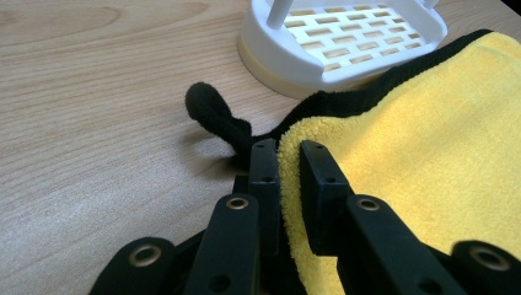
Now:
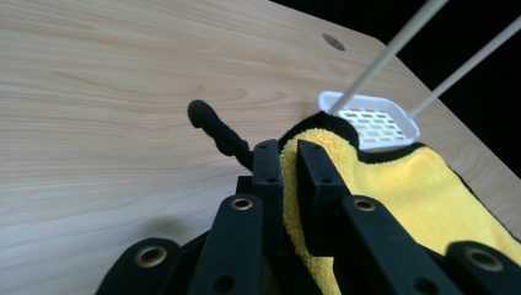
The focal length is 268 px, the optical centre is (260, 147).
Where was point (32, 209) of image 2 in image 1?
out of view
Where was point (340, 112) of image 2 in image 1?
[307, 18]
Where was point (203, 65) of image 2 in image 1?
out of view
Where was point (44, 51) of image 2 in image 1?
out of view
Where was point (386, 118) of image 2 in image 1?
[390, 16]
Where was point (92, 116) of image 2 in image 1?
out of view
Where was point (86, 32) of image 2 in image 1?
out of view
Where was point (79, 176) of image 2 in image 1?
out of view
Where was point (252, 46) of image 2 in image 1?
out of view
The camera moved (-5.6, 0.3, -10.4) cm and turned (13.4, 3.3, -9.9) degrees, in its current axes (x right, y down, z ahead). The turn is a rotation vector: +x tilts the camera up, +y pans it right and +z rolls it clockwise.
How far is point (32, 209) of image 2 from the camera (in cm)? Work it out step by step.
Match in image 1: out of view, so can't triangulate
Estimated depth ≈ 11.9 cm
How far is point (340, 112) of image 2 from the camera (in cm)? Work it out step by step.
Match in image 1: (307, 18)
Lens distortion: small
Corrected for the turn = (307, 18) rotated by (-13.4, -3.3, 9.9) degrees = (303, 97)
Disparity in x = 303 - 340 = -37 px
Pixels from centre = 303 - 260 = 43 px
Depth = (focal length × move right - pixels from centre × move ahead) / disparity = (268 × (-5.6) - 43 × (-10.4)) / (-37) = (-1500.8 - (-447.2)) / (-37) = -1053.6 / (-37) = 28.5 cm
